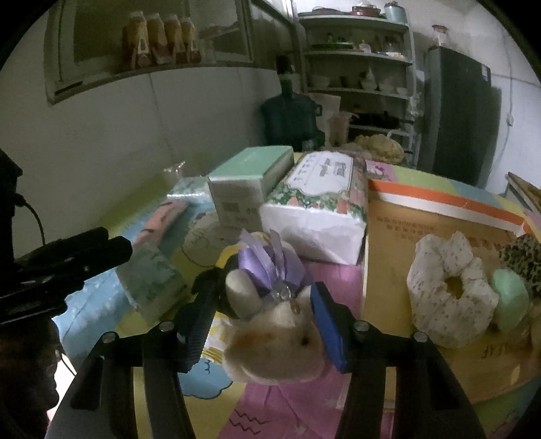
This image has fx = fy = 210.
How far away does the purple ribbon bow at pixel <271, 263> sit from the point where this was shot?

126 mm

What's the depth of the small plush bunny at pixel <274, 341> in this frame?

95 mm

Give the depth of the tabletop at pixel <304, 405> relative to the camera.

92 mm

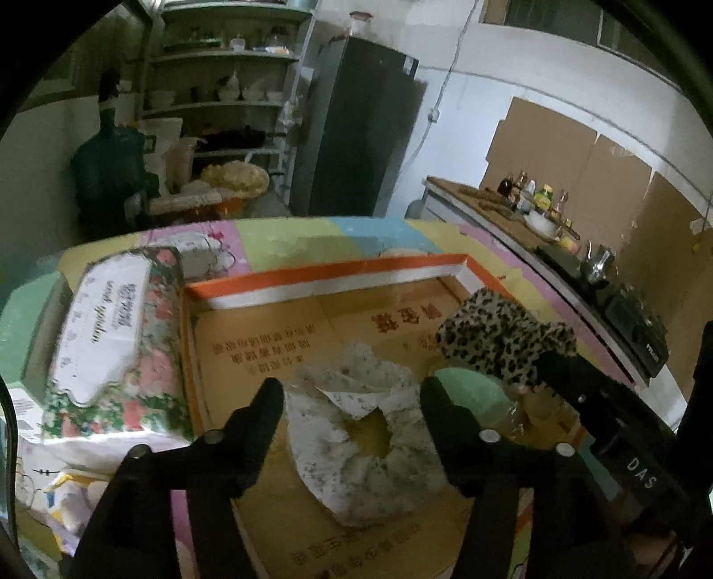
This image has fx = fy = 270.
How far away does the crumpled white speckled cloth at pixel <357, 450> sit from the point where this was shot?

127 mm

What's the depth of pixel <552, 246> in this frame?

831 mm

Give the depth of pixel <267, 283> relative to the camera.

198 mm

